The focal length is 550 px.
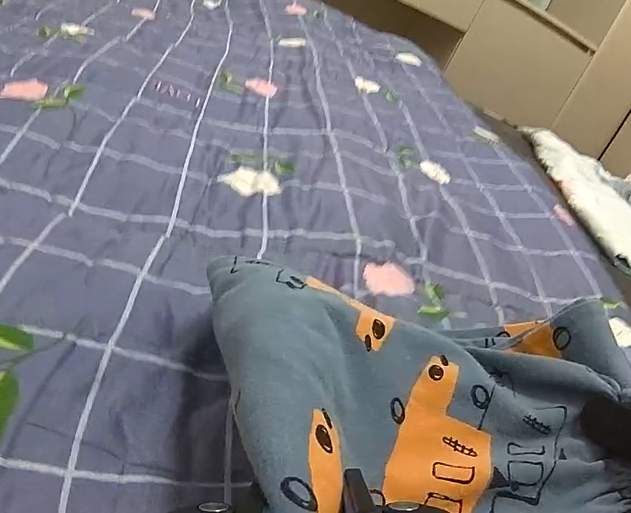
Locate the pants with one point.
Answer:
[421,389]

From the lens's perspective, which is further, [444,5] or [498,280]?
[444,5]

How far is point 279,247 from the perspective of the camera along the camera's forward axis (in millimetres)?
376

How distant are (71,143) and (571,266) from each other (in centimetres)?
47.4

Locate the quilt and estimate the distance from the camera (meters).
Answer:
(43, 197), 0.328 meters

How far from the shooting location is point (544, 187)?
2.243 ft

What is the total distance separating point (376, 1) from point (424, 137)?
118.5 centimetres

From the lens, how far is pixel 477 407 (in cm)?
20.6

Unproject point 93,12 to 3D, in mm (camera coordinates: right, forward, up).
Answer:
(-322, 718, 373)

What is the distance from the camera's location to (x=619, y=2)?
1638 millimetres

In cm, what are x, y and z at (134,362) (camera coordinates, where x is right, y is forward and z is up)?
(-8.7, 25.3, -4.9)

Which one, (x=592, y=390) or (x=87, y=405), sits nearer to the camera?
(x=592, y=390)

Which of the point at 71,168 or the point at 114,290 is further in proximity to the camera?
the point at 71,168

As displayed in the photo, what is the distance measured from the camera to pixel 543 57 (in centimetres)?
172.7

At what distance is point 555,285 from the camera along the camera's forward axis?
494mm

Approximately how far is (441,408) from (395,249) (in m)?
0.22

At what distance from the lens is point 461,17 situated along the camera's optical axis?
1640mm

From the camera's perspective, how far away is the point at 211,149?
47.2cm

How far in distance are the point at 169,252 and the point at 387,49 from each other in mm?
873
